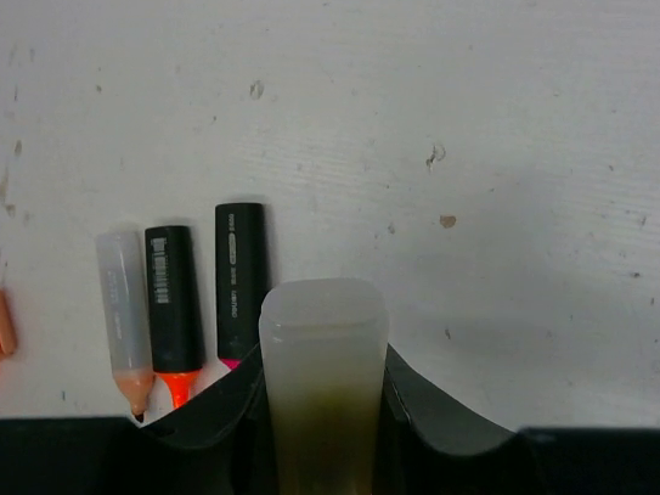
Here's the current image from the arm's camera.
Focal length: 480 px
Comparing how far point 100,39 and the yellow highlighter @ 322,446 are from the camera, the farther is point 100,39.
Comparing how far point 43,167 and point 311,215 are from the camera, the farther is point 43,167.
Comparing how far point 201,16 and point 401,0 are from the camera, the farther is point 201,16.
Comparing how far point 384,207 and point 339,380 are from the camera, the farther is point 384,207.
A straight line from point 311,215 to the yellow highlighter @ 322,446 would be one hundred twenty-eight millimetres long.
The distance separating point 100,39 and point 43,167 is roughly eighty-one millimetres.
